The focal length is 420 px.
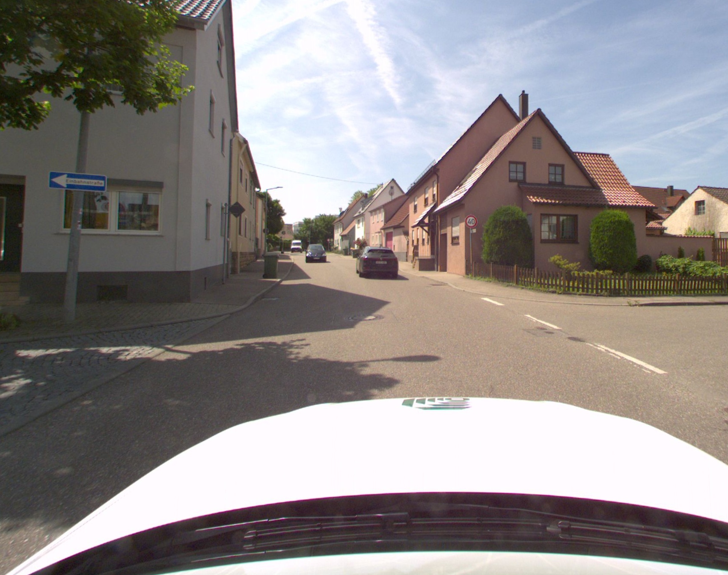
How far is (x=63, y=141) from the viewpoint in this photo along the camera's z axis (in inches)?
393

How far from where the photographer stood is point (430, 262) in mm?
25153

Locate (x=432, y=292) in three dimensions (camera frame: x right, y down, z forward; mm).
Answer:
(2343, 171, 13703)

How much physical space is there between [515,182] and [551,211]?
2.30 m

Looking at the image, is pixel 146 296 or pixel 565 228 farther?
pixel 565 228

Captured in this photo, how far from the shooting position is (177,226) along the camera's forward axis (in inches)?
418

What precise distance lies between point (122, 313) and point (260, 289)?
509 cm

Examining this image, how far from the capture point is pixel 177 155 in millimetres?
10474

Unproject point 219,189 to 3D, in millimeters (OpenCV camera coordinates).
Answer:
(-5429, -3824, 16897)

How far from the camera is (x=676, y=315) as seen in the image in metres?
8.98

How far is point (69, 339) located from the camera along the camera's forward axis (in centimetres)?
739

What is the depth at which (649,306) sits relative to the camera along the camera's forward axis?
412 inches

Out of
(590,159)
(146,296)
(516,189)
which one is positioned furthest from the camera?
(590,159)

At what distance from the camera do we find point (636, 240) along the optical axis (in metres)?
18.2

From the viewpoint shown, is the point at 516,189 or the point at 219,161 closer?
the point at 219,161

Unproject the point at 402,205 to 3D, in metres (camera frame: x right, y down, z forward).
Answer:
(4.64, -9.13, 45.96)

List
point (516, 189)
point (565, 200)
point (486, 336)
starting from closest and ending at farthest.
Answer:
point (486, 336)
point (565, 200)
point (516, 189)

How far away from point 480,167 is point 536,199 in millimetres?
4493

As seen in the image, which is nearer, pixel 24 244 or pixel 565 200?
pixel 24 244

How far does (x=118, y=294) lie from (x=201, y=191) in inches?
131

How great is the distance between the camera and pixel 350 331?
7.58 metres

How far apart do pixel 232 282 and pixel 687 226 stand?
27354mm

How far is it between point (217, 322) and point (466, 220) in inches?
500
